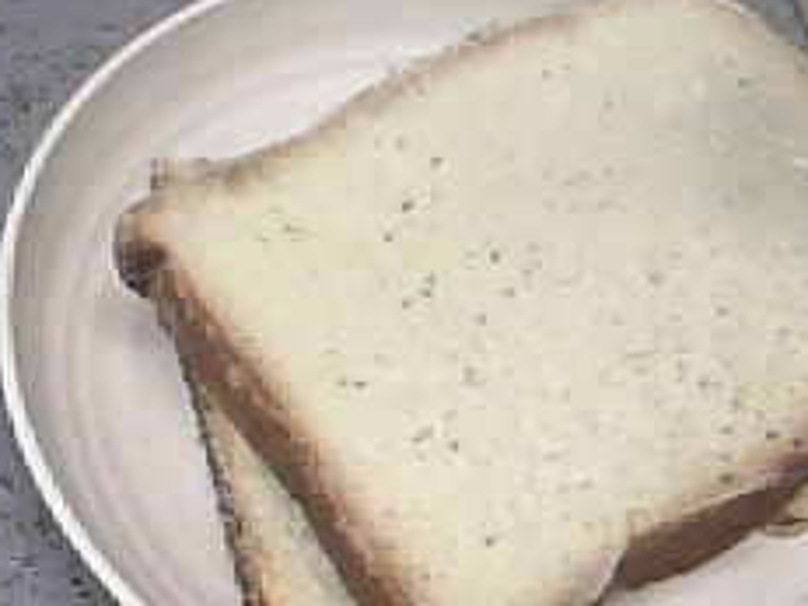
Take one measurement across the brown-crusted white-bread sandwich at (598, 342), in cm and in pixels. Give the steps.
Real size ≈ 10.6 cm
Edges: (410, 72), (737, 540)
Apparent size = √((737 - 410)² + (540 - 72)²) = 571 px
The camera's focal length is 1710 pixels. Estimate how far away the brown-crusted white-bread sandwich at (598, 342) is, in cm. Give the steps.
Depth = focal length · real size / apparent size = 1710 · 10.6 / 571 = 31.7 cm
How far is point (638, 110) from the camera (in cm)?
32.8
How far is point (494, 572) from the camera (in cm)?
28.1
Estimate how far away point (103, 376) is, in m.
0.341
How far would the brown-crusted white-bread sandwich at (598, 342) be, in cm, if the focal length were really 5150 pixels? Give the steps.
Depth = focal length · real size / apparent size = 5150 · 10.6 / 571 = 95.6 cm
